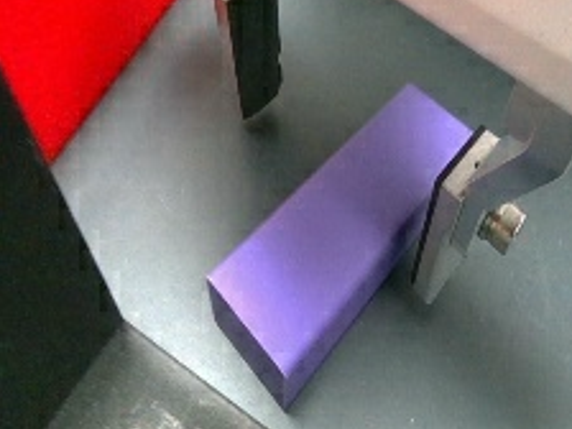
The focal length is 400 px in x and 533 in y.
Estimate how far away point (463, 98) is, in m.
0.189
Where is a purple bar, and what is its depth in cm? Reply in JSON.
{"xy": [289, 292], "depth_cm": 11.1}
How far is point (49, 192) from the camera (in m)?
0.082
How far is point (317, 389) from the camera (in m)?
0.121
